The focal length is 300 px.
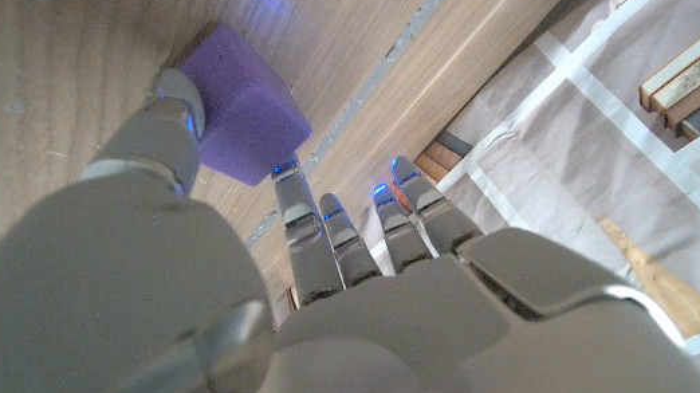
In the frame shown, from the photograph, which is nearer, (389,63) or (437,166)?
(389,63)

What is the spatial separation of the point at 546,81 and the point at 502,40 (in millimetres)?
79

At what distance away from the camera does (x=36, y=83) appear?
118mm

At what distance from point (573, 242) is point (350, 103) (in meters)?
0.332

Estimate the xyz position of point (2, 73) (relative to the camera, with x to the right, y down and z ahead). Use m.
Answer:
(-0.120, -0.039, 0.110)

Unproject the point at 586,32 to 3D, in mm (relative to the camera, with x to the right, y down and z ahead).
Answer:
(264, -167, 330)

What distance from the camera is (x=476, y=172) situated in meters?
0.431

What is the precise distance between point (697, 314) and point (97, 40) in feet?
1.780

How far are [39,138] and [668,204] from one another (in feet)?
1.682

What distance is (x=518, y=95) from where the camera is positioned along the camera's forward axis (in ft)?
1.263

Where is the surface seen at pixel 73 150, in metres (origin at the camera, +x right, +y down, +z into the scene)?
(-0.129, -0.019, 0.146)

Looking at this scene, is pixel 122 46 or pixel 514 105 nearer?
pixel 122 46

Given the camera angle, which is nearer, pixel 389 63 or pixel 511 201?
pixel 389 63

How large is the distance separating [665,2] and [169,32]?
0.439m

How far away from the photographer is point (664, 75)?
30.5cm

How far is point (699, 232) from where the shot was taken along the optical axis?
0.304 metres

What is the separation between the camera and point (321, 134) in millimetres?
265

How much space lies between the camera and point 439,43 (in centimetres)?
26.3

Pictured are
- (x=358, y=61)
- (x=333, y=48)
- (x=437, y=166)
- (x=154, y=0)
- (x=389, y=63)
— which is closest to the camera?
(x=154, y=0)

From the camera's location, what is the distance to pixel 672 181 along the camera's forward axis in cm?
31.0

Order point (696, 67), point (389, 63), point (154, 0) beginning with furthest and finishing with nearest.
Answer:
1. point (696, 67)
2. point (389, 63)
3. point (154, 0)

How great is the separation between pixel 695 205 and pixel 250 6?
448 millimetres

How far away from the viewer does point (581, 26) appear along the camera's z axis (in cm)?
32.9
